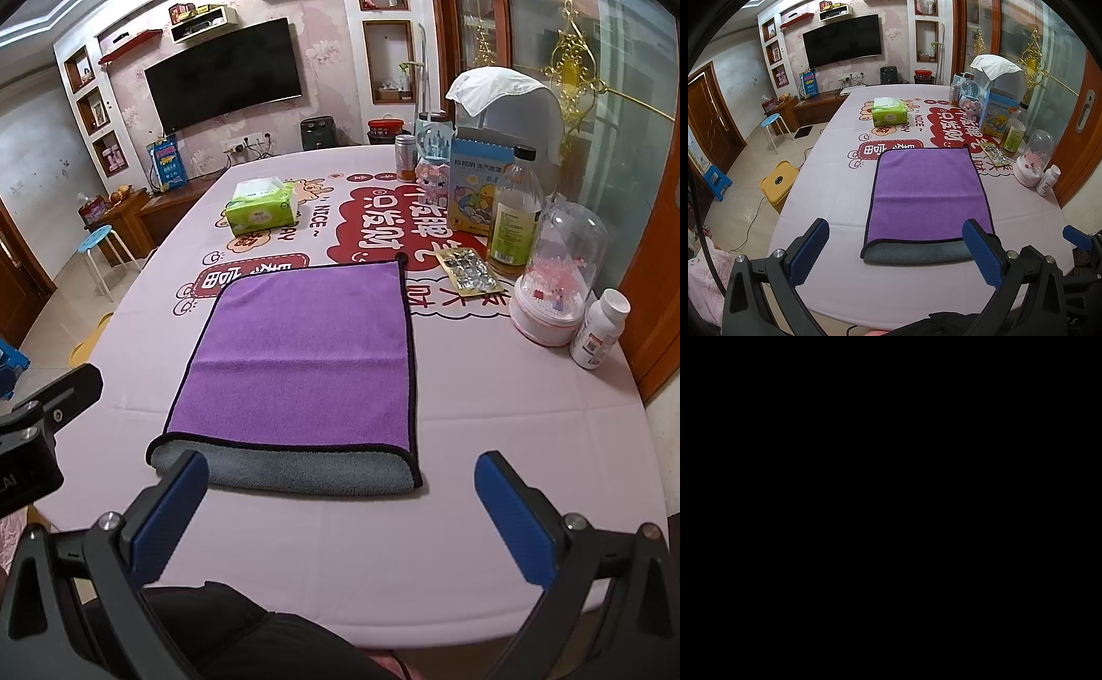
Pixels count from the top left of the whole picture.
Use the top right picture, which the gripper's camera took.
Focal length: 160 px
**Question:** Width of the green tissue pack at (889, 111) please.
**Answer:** Close to 13.5 centimetres.

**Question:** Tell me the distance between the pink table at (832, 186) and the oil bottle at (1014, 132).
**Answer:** Roughly 58.4 centimetres in a straight line.

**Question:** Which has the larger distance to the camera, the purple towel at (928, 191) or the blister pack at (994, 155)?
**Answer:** The blister pack is more distant.

